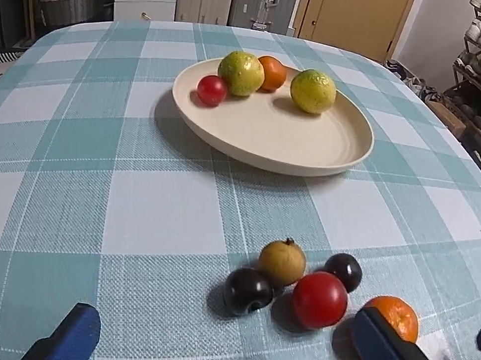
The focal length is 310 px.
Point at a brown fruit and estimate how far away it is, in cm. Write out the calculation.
Location: (281, 262)
Edges: (266, 245), (299, 278)
Apparent size = sqrt((299 - 266)^2 + (278 - 245)^2) = 47 px
Actual size: about 2.6 cm
Depth = focal length * actual size / apparent size = 310 * 2.6 / 47 = 17.1 cm
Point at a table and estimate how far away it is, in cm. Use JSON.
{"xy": [35, 205], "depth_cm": 18.3}
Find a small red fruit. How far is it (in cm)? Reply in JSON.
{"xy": [211, 90], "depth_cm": 27.0}
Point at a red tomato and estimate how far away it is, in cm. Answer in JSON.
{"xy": [318, 299], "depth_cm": 14.9}
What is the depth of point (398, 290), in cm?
19.0
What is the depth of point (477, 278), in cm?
21.1
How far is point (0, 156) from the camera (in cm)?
20.6
